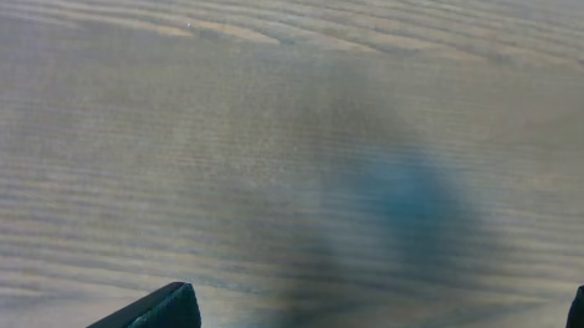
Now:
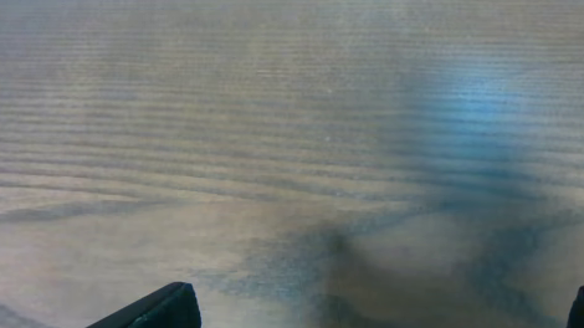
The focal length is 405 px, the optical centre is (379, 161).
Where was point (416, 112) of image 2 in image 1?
[333, 211]
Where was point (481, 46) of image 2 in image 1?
[395, 149]
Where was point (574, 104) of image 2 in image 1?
[469, 211]
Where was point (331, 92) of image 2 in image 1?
[254, 186]
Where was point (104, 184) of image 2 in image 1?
[2, 276]
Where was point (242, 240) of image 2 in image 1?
out of view
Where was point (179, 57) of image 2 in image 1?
[99, 137]
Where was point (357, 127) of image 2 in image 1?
[276, 223]
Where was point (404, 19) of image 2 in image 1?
[328, 116]
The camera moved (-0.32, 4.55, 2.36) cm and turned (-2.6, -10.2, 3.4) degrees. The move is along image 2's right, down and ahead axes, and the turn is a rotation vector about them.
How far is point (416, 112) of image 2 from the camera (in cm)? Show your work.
Same point in image 1: (333, 211)
Lens distortion: small
Without the rotation = (333, 211) rotated by (2.6, 10.2, -3.4) degrees = (408, 193)
Parallax in y = 193 − 112 = 81 px
Pixels from centre = 193 − 161 = 32 px
Depth = (focal length × move down − pixels from centre × move ahead) / parallax = (405 × 4.55 − 32 × 2.36) / 81 = (1842.75 − 75.52) / 81 = 1767.23 / 81 = 21.8 cm
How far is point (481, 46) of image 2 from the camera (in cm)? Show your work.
Same point in image 1: (395, 149)
Lens distortion: small
Without the rotation = (395, 149) rotated by (2.6, 10.2, -3.4) degrees = (467, 127)
Parallax in y = 127 − 46 = 81 px
Pixels from centre = 127 − 161 = -34 px
Depth = (focal length × move down − pixels from centre × move ahead) / parallax = (405 × 4.55 − (-34) × 2.36) / 81 = (1842.75 − (-80.24)) / 81 = 1922.99 / 81 = 23.7 cm
